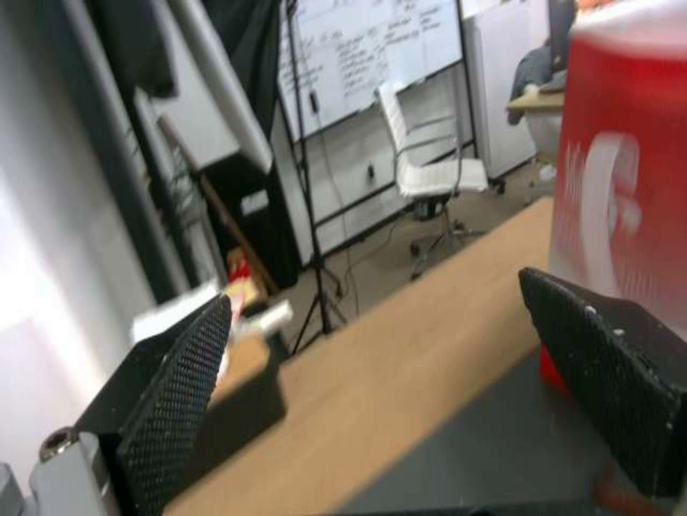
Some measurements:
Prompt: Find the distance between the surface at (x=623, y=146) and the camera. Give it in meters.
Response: 0.243m

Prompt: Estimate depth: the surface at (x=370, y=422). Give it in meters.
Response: 0.446m

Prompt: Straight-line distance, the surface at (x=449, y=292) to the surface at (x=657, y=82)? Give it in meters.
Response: 0.403m

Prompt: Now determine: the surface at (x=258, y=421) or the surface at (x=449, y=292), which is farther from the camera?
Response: the surface at (x=449, y=292)

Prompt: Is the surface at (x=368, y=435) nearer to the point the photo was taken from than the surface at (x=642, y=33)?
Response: no

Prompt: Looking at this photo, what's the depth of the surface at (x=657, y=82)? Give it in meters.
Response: 0.217m

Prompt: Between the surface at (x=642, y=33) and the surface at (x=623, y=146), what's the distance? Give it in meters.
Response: 0.054m

